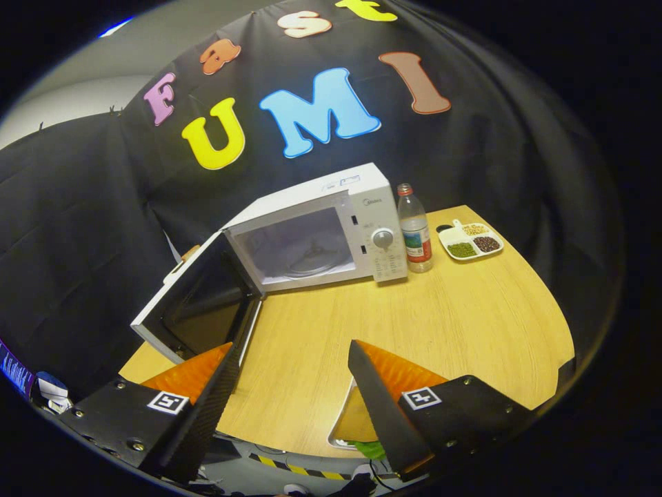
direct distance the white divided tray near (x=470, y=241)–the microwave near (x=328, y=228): 374 mm
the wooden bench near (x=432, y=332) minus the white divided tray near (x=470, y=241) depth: -164 mm
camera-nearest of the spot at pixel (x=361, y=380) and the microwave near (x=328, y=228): the spot at pixel (x=361, y=380)
